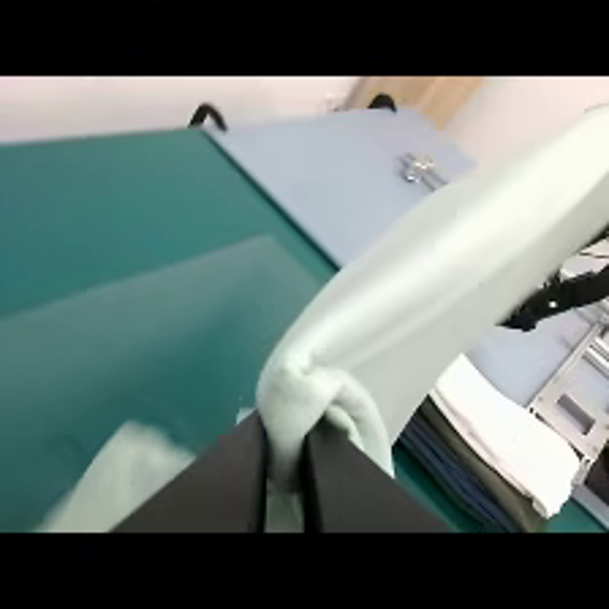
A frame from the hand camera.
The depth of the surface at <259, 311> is 107.3 centimetres.
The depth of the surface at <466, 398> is 101.9 centimetres.
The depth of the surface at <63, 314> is 87.9 centimetres.
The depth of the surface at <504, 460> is 96.2 centimetres.
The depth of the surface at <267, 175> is 139.5 centimetres.
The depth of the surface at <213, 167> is 131.6 centimetres.
